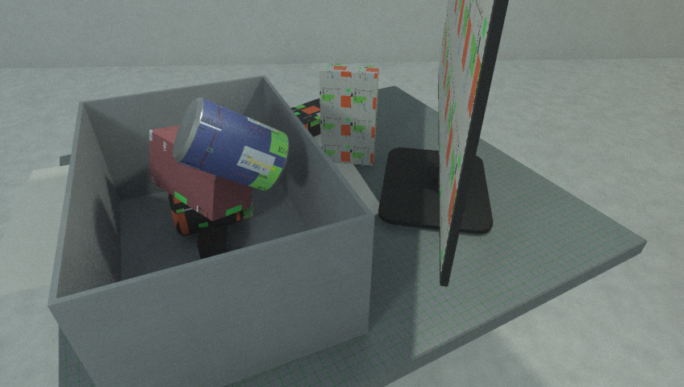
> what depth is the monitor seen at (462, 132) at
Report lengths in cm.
37.6
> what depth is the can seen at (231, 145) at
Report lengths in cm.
45.0
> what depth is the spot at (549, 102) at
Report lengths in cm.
244.8
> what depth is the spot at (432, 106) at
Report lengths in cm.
241.0
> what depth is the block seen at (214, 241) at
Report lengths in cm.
55.5
